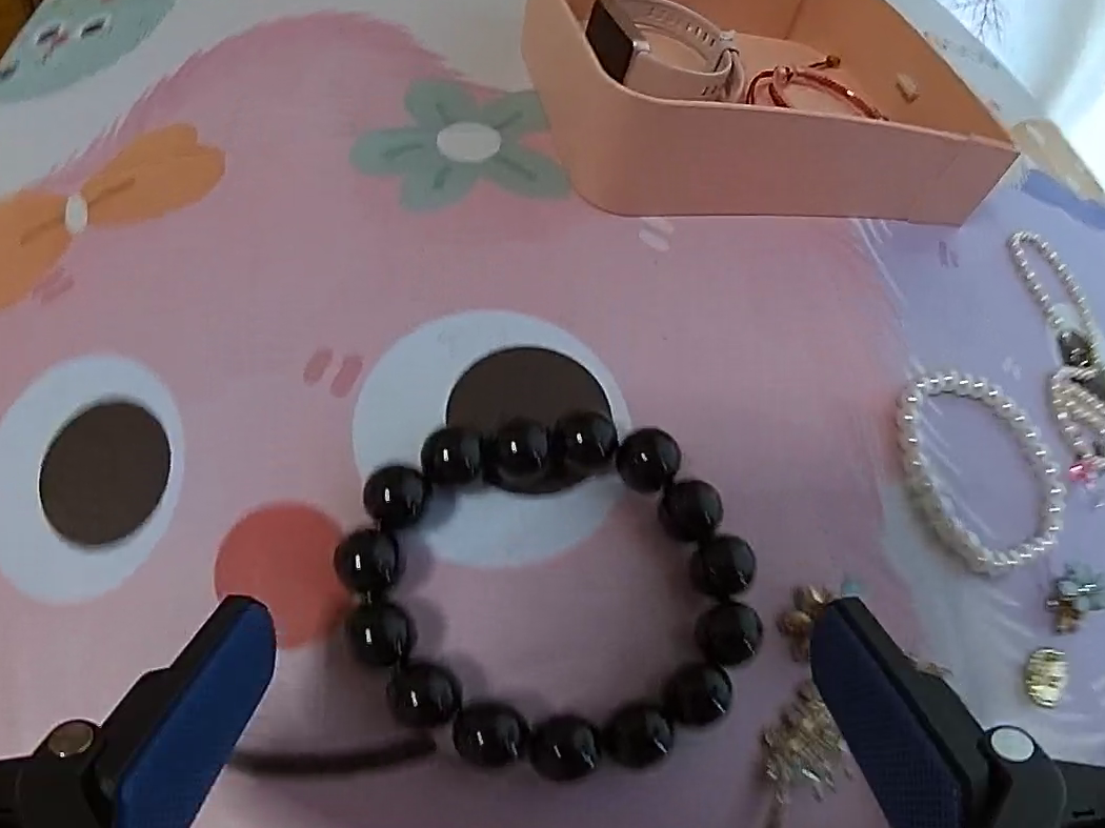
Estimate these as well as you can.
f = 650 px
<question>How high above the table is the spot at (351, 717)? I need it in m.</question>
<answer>0.000 m</answer>
